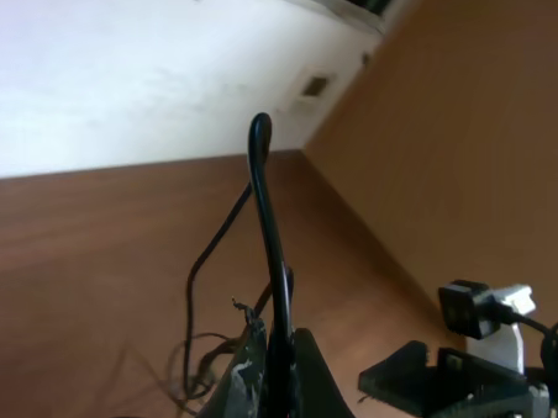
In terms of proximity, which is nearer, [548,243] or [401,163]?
[548,243]

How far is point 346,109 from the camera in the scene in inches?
42.30

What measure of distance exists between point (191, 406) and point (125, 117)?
0.44 metres

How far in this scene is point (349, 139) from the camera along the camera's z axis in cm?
107.9

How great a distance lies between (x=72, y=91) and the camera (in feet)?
1.78

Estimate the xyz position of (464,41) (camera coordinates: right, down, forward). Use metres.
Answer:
(0.411, -0.371, 0.871)

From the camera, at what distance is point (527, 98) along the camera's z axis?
2.640 ft

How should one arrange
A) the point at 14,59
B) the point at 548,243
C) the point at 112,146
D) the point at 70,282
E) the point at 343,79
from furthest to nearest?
the point at 343,79, the point at 548,243, the point at 112,146, the point at 70,282, the point at 14,59

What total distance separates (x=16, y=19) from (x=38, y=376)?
388mm

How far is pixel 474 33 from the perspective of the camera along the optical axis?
0.86 meters

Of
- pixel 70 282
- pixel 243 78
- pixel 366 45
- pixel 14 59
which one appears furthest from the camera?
pixel 366 45

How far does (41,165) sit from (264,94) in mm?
436

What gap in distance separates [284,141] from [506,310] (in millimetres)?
806

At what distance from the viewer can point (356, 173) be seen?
3.536 ft

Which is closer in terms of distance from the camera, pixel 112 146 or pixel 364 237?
pixel 112 146

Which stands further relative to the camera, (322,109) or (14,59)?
(322,109)

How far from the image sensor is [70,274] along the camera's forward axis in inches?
21.29

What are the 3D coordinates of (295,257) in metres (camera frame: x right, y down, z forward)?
(0.035, 0.098, 0.822)

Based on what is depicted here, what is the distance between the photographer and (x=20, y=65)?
0.47 m

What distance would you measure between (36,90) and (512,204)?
89.0cm

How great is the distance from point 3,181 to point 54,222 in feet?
0.31

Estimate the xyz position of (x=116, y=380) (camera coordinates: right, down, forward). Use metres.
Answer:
(-0.194, 0.205, 0.482)

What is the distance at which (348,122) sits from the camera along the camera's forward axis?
1077 millimetres
